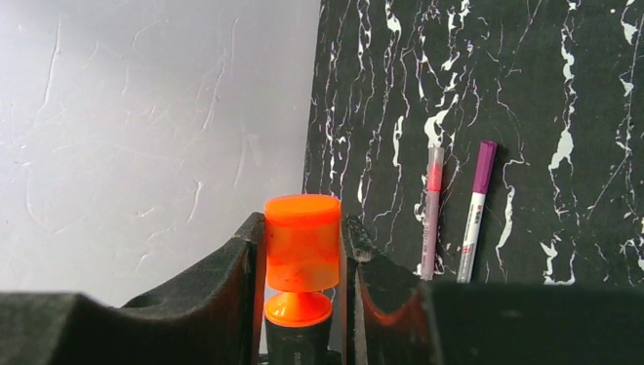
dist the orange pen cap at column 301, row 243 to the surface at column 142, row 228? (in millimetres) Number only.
483

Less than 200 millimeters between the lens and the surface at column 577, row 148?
No

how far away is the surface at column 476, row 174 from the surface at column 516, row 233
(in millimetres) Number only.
54

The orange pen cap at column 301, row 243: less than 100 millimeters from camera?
No

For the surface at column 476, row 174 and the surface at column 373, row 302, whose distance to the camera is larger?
surface at column 476, row 174

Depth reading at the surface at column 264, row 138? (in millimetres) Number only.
629

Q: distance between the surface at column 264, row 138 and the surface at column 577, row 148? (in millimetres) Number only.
437

